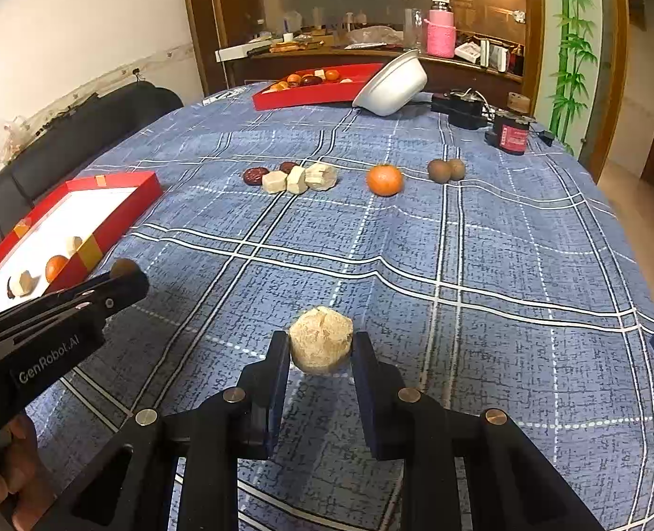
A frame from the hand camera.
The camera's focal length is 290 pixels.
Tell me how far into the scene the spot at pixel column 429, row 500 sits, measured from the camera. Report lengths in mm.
I'd estimate 41 mm.
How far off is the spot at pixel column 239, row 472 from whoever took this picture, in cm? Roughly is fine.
Close to 11 cm.
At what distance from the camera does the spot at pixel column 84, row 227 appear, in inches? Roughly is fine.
Its depth is about 11 in.
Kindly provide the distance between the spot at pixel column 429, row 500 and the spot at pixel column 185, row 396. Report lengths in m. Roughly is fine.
The distance is about 0.14 m.
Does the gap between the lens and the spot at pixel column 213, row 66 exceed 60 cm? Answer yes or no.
yes
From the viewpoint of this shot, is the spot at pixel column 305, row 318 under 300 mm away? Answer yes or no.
yes
